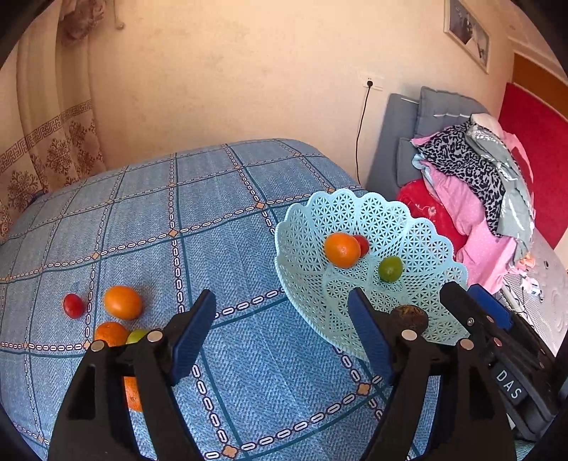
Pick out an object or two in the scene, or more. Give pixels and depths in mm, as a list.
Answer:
- basket (419, 227): 243 mm
- loose fruits (117, 312): 159 mm
- blue bedspread (220, 213): 296 mm

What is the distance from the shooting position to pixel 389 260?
21.5 cm

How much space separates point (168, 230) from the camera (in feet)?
0.875

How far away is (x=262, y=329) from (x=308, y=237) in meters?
0.109

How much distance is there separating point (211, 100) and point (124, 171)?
2.228ft

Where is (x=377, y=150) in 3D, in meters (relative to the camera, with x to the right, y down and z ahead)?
(0.681, -0.596, 1.361)

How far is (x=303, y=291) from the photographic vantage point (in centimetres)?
18.5

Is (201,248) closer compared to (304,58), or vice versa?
(201,248)

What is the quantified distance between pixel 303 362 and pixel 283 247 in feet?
0.346

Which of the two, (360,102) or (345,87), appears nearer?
(345,87)

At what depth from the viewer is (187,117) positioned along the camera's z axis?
86.9cm

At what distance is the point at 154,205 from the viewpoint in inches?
11.79

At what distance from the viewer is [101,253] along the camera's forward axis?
22.5 centimetres

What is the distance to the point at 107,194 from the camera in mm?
315

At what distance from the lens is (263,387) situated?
0.152 m

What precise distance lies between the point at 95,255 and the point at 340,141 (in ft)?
4.471

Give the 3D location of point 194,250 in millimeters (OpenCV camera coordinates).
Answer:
(-105, 20, 250)

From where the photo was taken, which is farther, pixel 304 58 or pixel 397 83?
pixel 397 83
